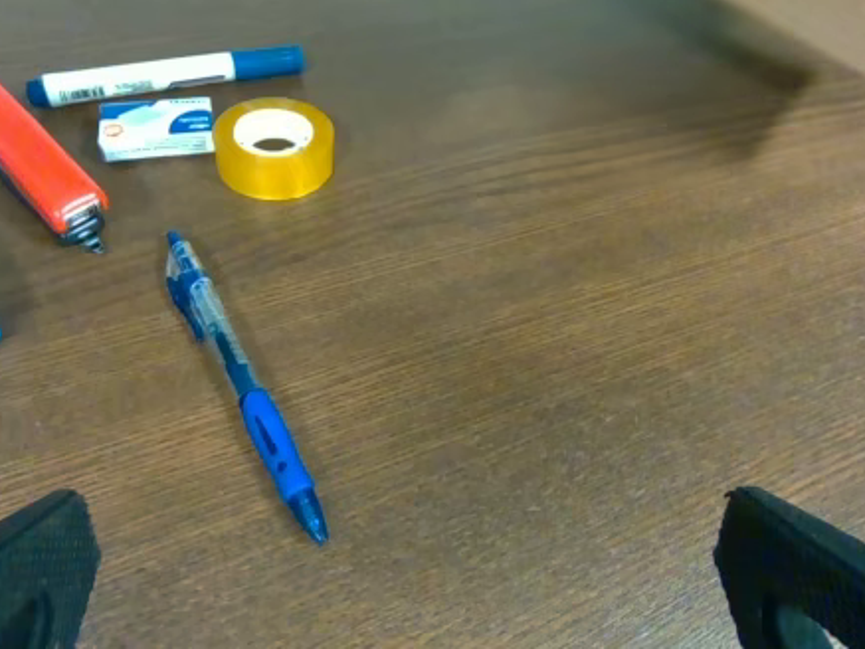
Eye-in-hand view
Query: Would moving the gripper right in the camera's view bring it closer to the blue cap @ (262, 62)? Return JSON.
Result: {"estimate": "no"}
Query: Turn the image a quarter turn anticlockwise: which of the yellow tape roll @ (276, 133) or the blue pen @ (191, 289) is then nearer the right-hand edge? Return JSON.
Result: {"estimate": "the blue pen"}
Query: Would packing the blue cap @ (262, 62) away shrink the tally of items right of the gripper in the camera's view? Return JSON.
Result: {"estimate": "no"}
